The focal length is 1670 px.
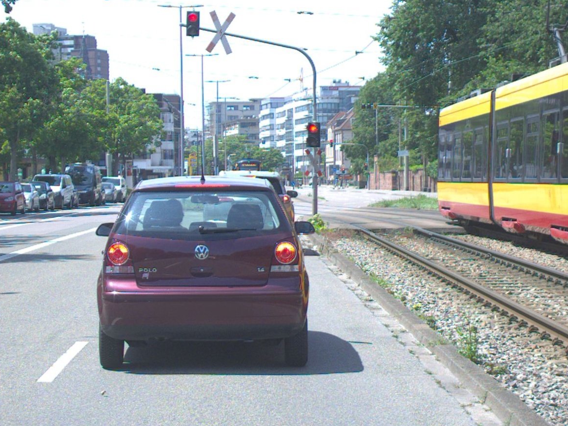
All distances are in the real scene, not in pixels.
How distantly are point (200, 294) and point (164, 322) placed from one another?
1.10ft

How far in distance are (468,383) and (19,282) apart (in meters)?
11.9

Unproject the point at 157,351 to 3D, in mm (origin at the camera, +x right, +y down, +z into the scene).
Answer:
(-973, 1060, 12846)

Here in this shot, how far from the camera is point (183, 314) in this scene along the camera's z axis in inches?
474

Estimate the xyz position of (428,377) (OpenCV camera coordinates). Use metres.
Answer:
(1.06, 1.21, 12.37)

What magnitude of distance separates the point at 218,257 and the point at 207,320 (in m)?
0.46

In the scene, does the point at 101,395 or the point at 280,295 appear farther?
the point at 280,295

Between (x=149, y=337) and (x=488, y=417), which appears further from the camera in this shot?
(x=149, y=337)

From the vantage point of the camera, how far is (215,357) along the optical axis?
13.0 m

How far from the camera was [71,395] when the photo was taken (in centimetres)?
1122

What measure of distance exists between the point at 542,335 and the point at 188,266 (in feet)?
17.5

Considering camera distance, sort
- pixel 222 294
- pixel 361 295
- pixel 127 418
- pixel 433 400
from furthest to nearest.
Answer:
pixel 361 295
pixel 222 294
pixel 433 400
pixel 127 418

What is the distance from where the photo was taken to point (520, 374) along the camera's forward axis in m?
12.4

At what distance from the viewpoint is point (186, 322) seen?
39.7 ft

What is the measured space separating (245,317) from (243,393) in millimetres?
826

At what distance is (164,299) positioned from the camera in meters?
12.1

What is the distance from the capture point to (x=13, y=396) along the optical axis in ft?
36.5

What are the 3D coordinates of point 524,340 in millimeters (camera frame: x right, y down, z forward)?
(2222, 1170, 15504)

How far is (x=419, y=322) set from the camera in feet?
53.9

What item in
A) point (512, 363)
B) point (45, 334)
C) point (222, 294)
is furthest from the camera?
point (45, 334)

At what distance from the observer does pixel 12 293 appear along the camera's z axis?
2102 cm

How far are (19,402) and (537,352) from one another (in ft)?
16.9
